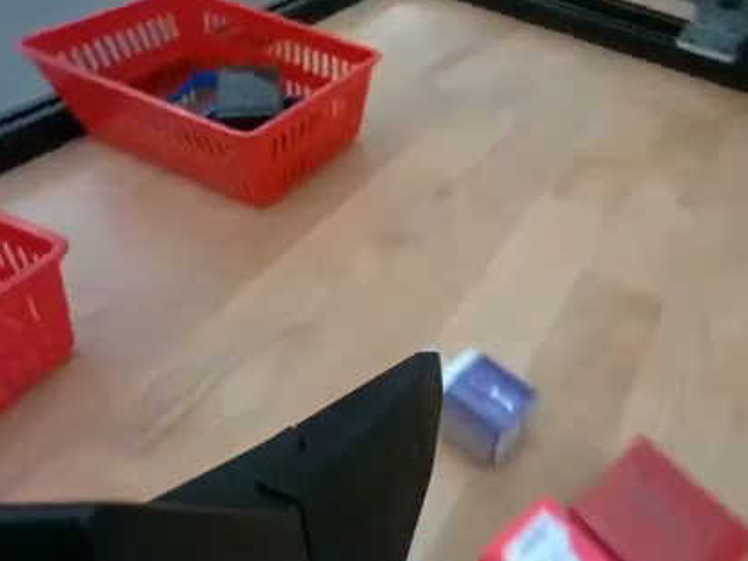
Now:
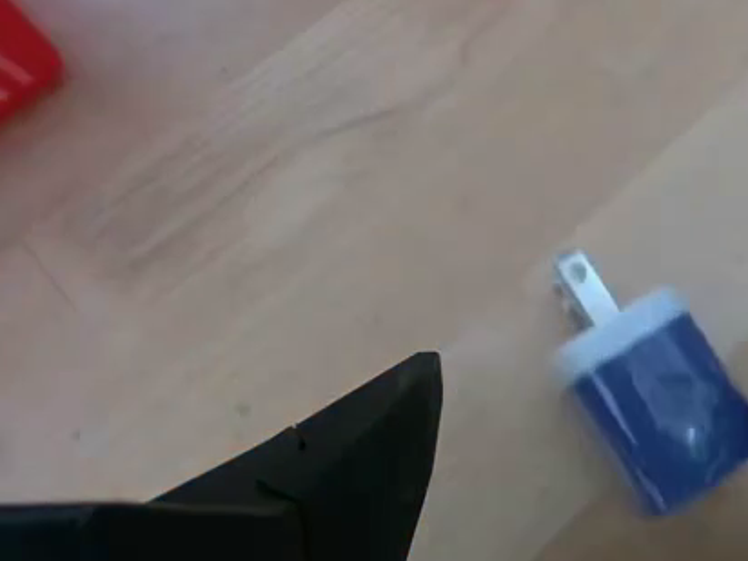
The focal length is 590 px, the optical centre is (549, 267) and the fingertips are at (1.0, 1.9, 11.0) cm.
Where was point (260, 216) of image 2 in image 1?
[231, 399]
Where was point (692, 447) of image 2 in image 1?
[505, 404]
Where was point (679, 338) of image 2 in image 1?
[484, 362]
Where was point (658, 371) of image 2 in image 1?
[479, 376]
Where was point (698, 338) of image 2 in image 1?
[492, 362]
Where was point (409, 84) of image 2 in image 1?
[306, 312]
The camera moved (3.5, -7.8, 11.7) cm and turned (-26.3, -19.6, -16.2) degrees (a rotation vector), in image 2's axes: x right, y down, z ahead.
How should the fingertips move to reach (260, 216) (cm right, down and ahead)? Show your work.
Match in image 1: (231, 399)
Lens distortion: small
Corrected for the turn = (231, 399) rotated by (26.3, 19.6, 16.2) degrees = (469, 65)
Parallax in x = 469 - 260 = 209 px
Pixels from centre = 469 - 549 = -80 px
Depth = (focal length * move right - pixels from centre * move ahead) / parallax = (590 * 3.5 - (-80) * 11.7) / 209 = (2065 - (-936)) / 209 = 3001 / 209 = 14.4 cm
Right of the camera = (x - centre x) * depth / focal length = (260 - 549) * 14.4 / 590 = -7.1 cm
Down from the camera = (y - centre y) * depth / focal length = (216 - 267) * 14.4 / 590 = -1.2 cm
From the fingertips = (right, down, depth) - fingertips = (-7.1, -1.2, 14.4) - (1.0, 1.9, 11.0) = (-8.1, -3.1, 3.4) cm
If I closed now, would that point be between the fingertips? no
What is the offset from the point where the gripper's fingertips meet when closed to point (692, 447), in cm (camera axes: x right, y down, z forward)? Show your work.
Match in image 1: (505, 404)
Lens distortion: small
Corrected for the turn = (505, 404) rotated by (26.3, 19.6, 16.2) degrees = (714, 141)
Parallax in y = 141 - 447 = -306 px
Pixels from centre = 141 - 267 = -126 px
Depth = (focal length * move down - pixels from centre * move ahead) / parallax = (590 * (-7.8) - (-126) * 11.7) / (-306) = (-4602 - (-1474.2)) / (-306) = -3127.8 / (-306) = 10.2 cm
Right of the camera = (x - centre x) * depth / focal length = (692 - 549) * 10.2 / 590 = 2.5 cm
Down from the camera = (y - centre y) * depth / focal length = (447 - 267) * 10.2 / 590 = 3.1 cm
From the fingertips = (right, down, depth) - fingertips = (2.5, 3.1, 10.2) - (1.0, 1.9, 11.0) = (1.5, 1.2, -0.8) cm
If I closed now, would that point be between the fingertips? yes
